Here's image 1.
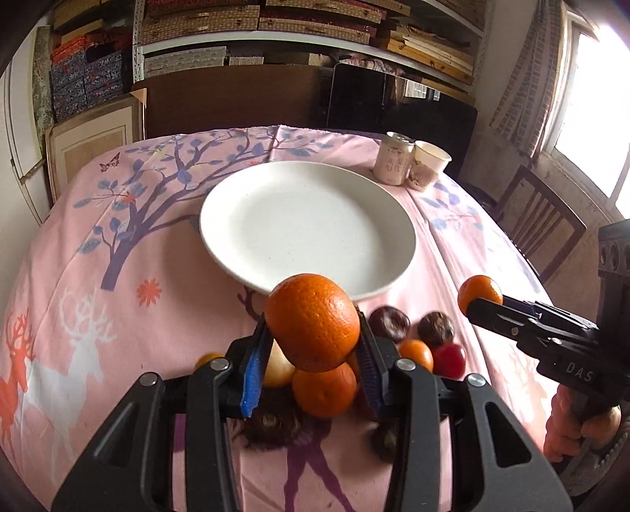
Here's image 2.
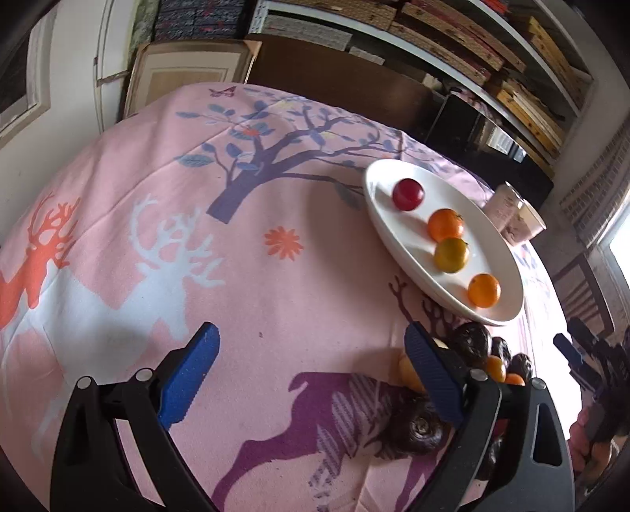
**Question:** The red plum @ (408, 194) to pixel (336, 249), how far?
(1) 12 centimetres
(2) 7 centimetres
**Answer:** 1

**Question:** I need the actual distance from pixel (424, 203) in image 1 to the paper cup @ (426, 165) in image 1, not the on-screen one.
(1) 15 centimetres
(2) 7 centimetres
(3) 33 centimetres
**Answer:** 2

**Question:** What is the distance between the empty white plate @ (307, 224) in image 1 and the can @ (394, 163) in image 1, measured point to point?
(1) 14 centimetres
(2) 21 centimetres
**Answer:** 2

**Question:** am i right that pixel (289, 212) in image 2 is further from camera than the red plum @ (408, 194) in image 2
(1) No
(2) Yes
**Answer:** 1

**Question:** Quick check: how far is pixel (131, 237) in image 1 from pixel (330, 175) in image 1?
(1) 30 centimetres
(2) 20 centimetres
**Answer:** 1

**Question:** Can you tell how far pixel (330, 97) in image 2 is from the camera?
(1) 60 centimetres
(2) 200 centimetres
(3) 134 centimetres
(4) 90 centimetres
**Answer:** 4

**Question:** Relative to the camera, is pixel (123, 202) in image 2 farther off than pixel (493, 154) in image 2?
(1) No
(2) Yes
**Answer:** 1

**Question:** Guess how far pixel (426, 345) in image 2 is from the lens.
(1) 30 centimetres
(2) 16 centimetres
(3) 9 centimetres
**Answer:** 3

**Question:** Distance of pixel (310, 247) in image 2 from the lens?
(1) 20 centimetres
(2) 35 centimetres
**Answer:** 1

